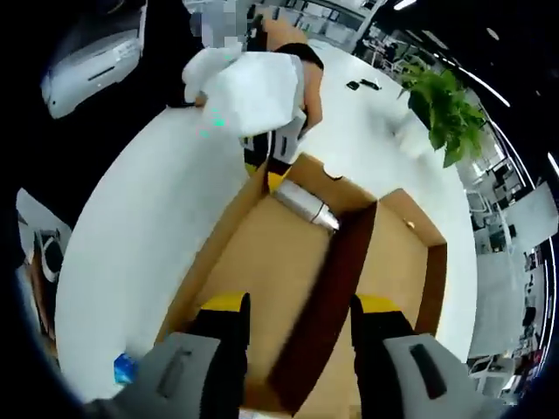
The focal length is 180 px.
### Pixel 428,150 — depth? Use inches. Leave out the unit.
24.9

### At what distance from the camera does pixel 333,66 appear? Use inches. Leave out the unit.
28.2

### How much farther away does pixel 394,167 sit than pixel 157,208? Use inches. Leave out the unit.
8.7

